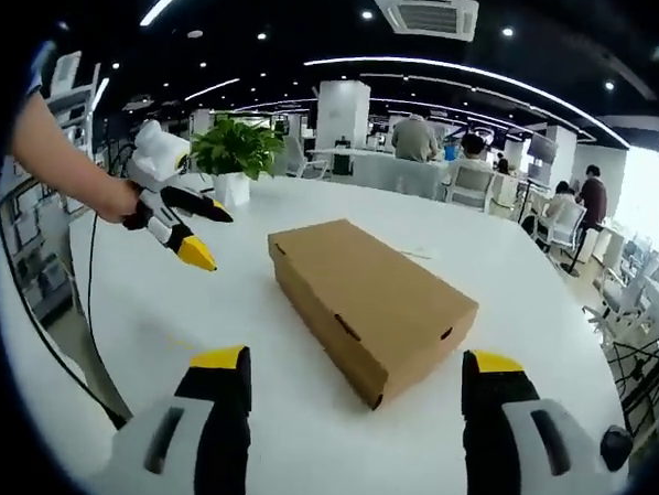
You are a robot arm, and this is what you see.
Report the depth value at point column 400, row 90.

Somewhere near 5.176 meters.

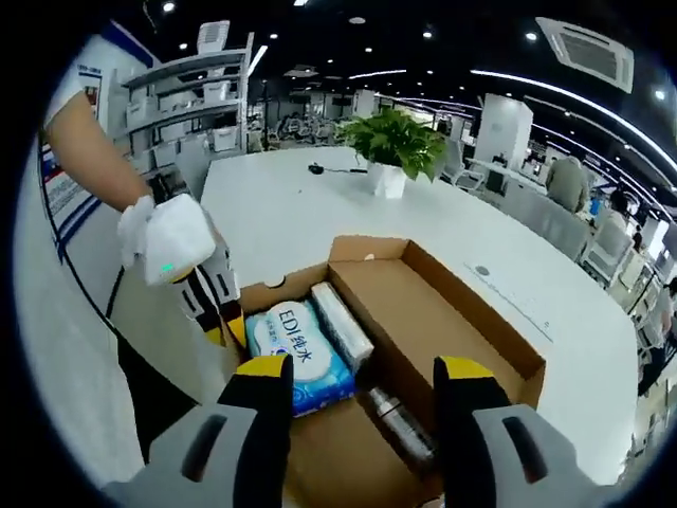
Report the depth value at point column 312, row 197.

Somewhere near 0.733 meters.

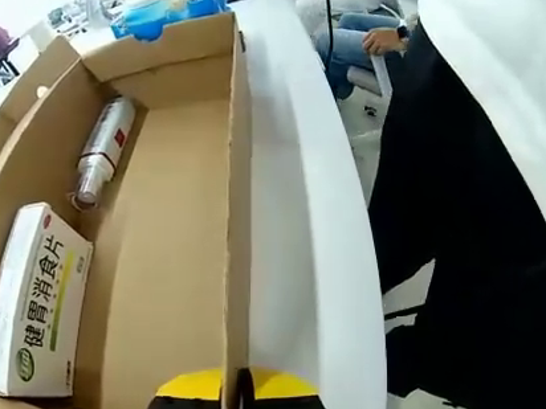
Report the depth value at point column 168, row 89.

Somewhere near 0.252 meters.

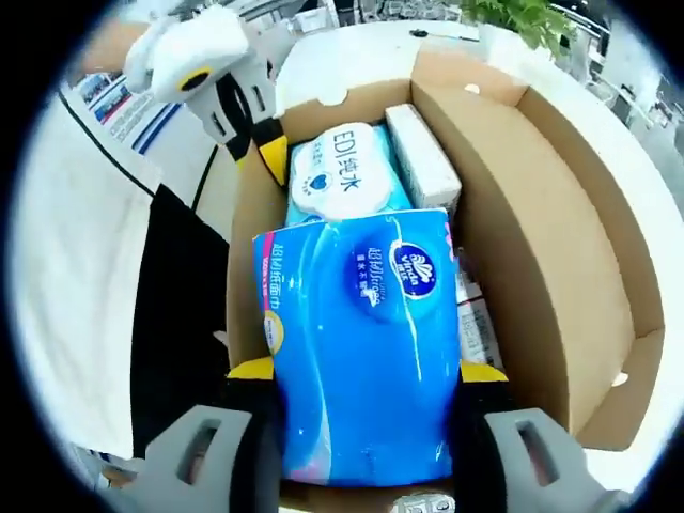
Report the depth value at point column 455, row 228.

Somewhere near 0.170 meters.

